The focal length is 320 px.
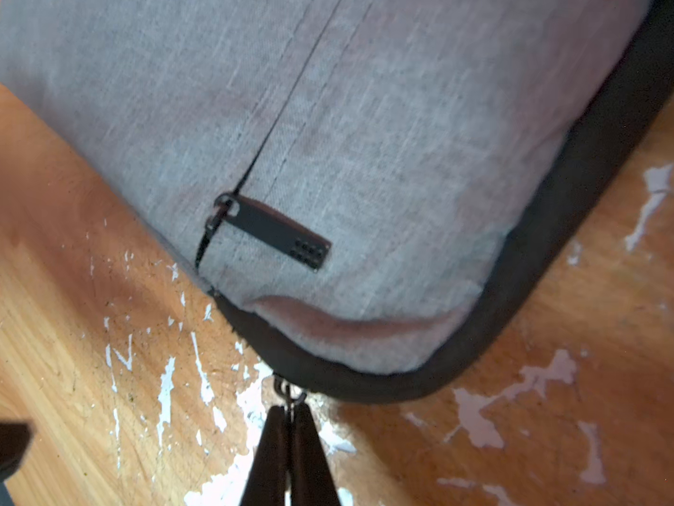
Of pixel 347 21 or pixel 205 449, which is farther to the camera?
pixel 205 449

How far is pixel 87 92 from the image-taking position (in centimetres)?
12.8

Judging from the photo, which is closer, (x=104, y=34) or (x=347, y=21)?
(x=347, y=21)

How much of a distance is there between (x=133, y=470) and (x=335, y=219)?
0.515 ft

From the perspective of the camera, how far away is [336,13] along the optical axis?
90mm

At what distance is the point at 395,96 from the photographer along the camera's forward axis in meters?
0.084

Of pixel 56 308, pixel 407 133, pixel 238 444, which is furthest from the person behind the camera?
pixel 56 308

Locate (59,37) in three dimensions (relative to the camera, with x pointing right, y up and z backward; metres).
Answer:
(-0.135, 0.098, -0.134)

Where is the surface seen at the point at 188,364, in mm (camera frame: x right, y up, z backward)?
(-69, -48, -141)

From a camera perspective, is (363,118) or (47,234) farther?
(47,234)

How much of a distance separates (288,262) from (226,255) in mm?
25

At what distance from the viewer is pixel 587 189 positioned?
93 mm

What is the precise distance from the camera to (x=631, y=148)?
9.5 centimetres

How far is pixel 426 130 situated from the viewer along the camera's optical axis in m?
0.083

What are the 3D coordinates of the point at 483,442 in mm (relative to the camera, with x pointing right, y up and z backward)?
(43, -53, -105)

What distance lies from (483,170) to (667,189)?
0.165ft

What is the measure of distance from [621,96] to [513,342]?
65 mm

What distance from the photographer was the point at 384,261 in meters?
0.092

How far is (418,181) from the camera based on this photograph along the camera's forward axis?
85 mm

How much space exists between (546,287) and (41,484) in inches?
10.57

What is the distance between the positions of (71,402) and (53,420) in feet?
0.069

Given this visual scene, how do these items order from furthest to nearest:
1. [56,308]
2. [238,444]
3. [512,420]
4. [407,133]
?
[56,308]
[238,444]
[512,420]
[407,133]

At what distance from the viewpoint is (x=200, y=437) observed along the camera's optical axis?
0.444ft
